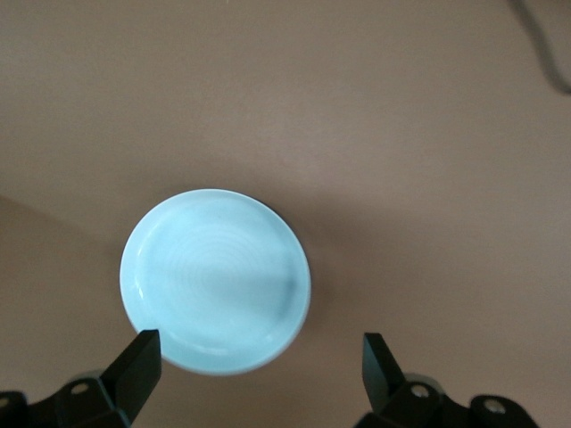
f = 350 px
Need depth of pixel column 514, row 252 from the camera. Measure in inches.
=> Roughly 12.9 in.
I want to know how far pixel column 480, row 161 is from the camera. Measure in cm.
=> Roughly 31.9 cm.
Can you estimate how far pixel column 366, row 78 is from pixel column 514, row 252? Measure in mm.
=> Roughly 218 mm.
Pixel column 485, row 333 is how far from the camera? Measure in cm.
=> Roughly 34.0 cm.
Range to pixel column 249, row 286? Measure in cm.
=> Roughly 34.3 cm.
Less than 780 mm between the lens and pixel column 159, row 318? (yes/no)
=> Yes.
